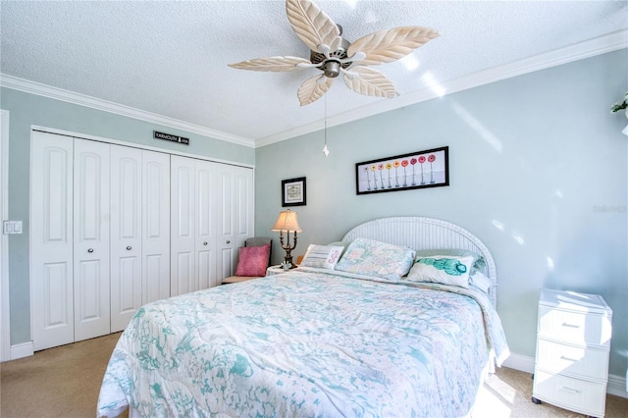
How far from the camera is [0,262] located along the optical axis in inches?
97.9

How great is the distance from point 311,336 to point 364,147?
242 cm

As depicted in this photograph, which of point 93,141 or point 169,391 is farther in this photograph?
point 93,141

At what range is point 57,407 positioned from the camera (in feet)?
6.12

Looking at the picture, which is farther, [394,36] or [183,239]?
[183,239]

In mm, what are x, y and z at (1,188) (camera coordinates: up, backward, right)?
(175, -2500, -2726)

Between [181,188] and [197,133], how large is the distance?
793mm

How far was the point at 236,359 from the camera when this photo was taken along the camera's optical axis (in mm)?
1104

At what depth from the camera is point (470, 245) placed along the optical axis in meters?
2.48

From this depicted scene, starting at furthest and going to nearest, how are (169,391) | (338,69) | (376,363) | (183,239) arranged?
1. (183,239)
2. (338,69)
3. (169,391)
4. (376,363)

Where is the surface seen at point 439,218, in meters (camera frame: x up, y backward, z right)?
(-0.09, -2.71, 1.18)

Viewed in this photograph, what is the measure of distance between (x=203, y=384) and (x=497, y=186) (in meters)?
2.51

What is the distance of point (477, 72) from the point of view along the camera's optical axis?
8.00 ft

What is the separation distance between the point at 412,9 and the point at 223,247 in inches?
139

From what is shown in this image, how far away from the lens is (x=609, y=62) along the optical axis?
2.01 meters

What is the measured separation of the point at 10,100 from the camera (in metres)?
2.56

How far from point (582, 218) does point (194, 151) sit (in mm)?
4039

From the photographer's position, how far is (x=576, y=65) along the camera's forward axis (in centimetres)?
211

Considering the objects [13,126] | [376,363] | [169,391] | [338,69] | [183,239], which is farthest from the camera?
[183,239]

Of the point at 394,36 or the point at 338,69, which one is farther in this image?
the point at 338,69

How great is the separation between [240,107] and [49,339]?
2954mm

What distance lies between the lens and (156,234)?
3.45 m

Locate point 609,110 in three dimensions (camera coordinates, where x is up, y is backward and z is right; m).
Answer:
(0.68, -1.98, 2.05)
